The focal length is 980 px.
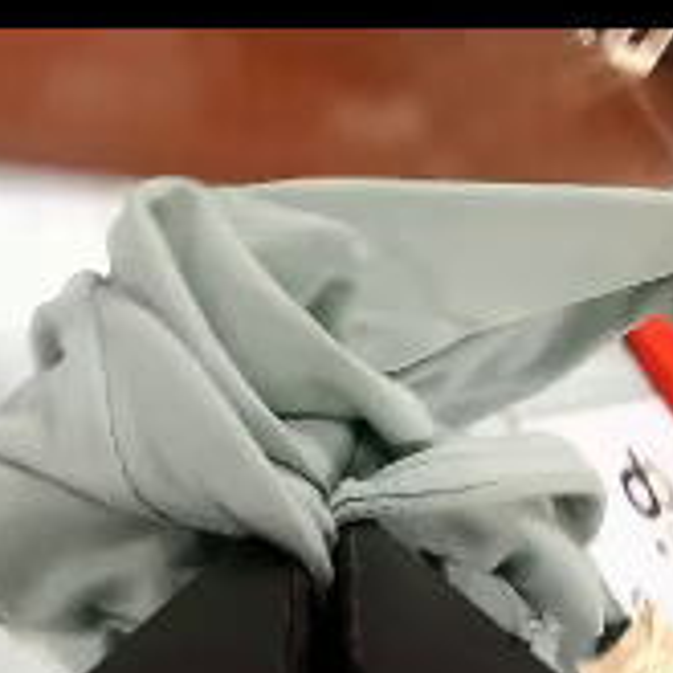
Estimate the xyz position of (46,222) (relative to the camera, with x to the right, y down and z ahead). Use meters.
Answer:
(-0.222, -0.087, 0.756)

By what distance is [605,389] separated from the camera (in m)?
1.19

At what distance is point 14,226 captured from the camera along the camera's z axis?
72.8 centimetres

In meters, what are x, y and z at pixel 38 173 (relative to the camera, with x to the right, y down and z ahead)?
(-0.236, -0.129, 0.784)

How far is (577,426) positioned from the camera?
3.599ft

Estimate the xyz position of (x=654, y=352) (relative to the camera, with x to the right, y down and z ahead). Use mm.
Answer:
(417, 22, 1287)

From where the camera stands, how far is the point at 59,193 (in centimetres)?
78.5

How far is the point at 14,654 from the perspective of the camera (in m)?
0.55

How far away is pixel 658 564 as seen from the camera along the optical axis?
1.04 meters

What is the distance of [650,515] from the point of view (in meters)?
1.08

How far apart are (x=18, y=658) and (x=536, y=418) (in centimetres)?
64.4

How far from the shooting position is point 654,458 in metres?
1.17

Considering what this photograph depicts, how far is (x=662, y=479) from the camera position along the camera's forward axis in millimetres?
1150
